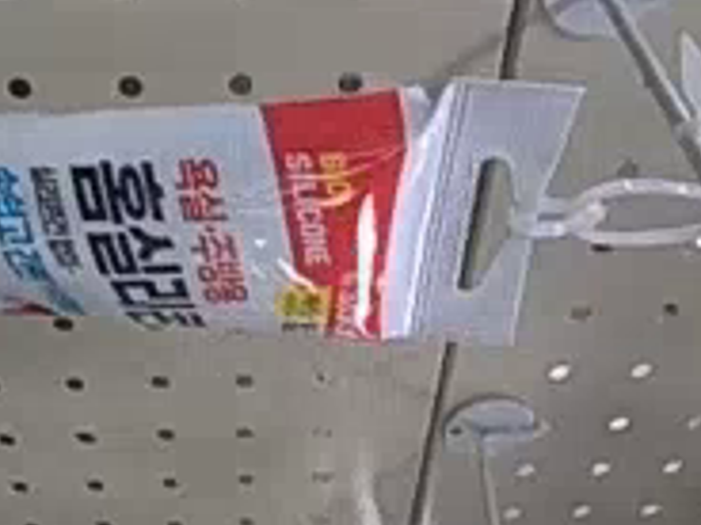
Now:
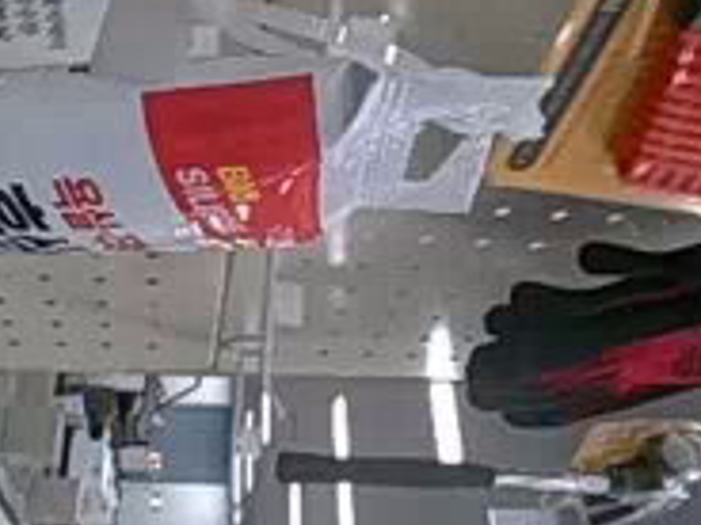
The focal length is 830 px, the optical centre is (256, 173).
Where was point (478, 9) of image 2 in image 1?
[603, 497]
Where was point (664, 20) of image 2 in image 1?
out of view
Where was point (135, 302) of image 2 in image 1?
out of view
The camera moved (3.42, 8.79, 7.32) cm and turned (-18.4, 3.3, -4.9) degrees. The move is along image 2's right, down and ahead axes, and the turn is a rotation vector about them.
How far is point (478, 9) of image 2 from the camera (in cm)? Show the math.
Match in image 1: (603, 497)
Lens distortion: small
With the camera's turn undone = (603, 497) rotated by (18.4, -3.3, 4.9) degrees = (510, 236)
Disparity in y = 236 - 9 = 227 px
Pixels from centre = 236 - 173 = 63 px
Depth = (focal length * move down - pixels from centre * move ahead) / disparity = (830 * 8.79 - 63 * 7.32) / 227 = (7295.7 - 461.16) / 227 = 6834.54 / 227 = 30.1 cm
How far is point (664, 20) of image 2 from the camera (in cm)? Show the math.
Match in image 1: out of view, so can't triangulate
Depth ~ 19.1 cm
